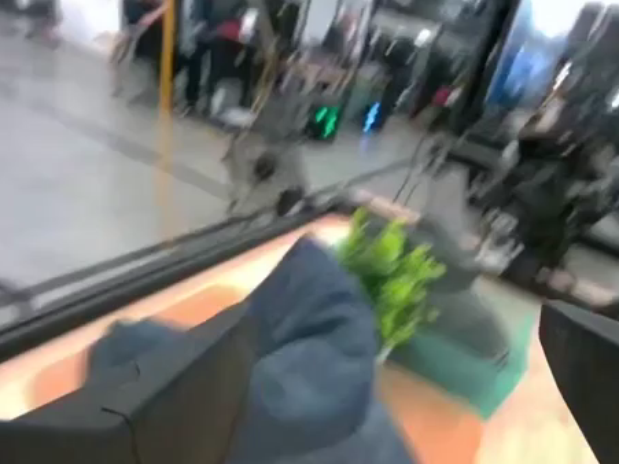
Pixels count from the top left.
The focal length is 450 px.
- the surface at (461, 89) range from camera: 4.0 ft.
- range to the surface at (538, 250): 2.4 ft.
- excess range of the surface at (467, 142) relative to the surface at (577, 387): 3.7 ft.
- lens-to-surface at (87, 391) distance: 0.2 ft.
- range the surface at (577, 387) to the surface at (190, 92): 18.8 ft.
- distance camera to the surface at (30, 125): 12.0 ft.
